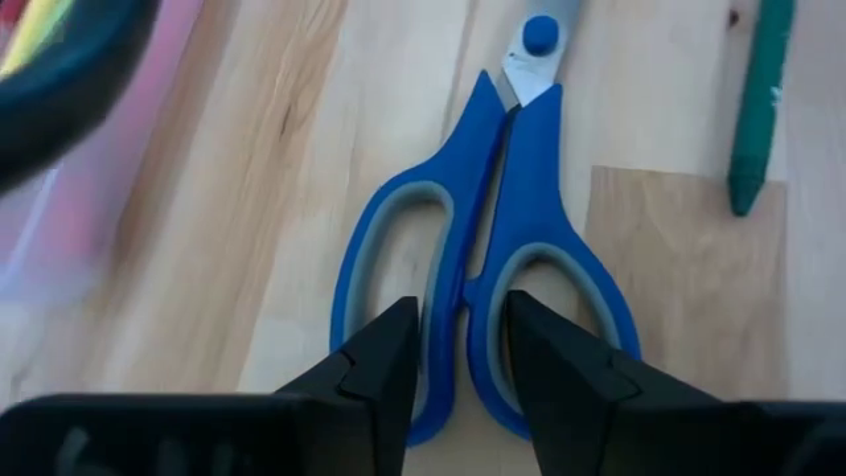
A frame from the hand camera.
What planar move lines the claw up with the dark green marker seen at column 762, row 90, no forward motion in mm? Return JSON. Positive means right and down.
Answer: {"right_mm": 60, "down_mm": -55}
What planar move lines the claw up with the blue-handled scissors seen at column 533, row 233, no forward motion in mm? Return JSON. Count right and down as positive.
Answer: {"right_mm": 13, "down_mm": -25}
